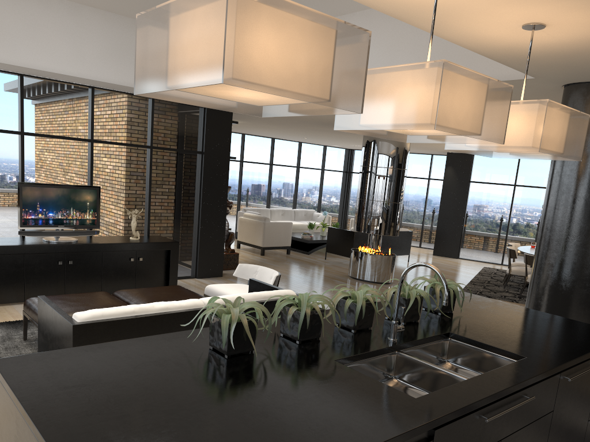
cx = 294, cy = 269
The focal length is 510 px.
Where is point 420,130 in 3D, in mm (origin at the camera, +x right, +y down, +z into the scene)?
(570, -631, 2312)

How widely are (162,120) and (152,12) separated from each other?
6.32m

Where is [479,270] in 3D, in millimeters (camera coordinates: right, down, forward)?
(4310, 12, 11908)

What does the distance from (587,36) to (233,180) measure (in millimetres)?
10918

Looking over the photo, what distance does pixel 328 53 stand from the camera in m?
1.52

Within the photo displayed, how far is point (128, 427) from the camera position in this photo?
4.82 feet

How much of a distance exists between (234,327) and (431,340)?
1138 mm

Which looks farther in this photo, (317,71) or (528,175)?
(528,175)

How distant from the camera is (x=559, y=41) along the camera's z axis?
301 centimetres

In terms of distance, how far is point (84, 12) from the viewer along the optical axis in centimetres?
598

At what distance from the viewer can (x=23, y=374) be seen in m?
1.76

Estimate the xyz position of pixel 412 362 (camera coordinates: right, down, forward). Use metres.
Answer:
(0.55, 0.44, 2.38)

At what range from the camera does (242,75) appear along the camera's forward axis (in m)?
1.34

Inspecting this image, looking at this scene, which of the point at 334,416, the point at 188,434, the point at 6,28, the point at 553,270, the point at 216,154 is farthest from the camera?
the point at 216,154

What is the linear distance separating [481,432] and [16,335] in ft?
15.3

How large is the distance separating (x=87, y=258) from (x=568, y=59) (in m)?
5.61

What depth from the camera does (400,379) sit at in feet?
8.00

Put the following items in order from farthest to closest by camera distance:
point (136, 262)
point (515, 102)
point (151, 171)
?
point (151, 171) > point (136, 262) > point (515, 102)

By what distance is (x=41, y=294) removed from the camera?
6.24 m

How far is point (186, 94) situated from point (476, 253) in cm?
1262

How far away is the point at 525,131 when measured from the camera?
2.57m

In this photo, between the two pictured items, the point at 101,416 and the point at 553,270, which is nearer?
the point at 101,416
